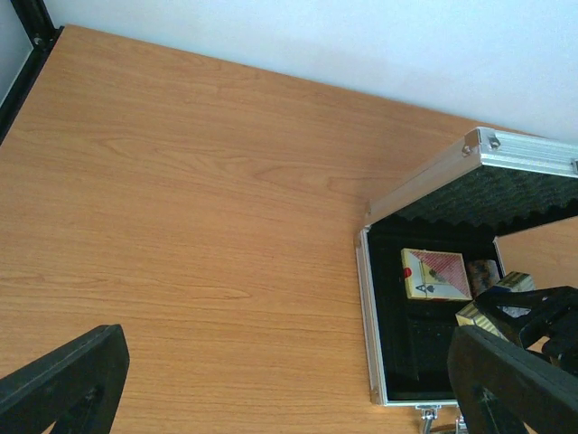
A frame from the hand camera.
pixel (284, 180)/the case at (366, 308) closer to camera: The case at (366, 308).
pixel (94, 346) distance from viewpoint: 8 cm.
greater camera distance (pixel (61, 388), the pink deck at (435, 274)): The pink deck at (435, 274).
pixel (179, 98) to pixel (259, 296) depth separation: 10 cm.
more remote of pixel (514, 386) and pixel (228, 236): Pixel (228, 236).
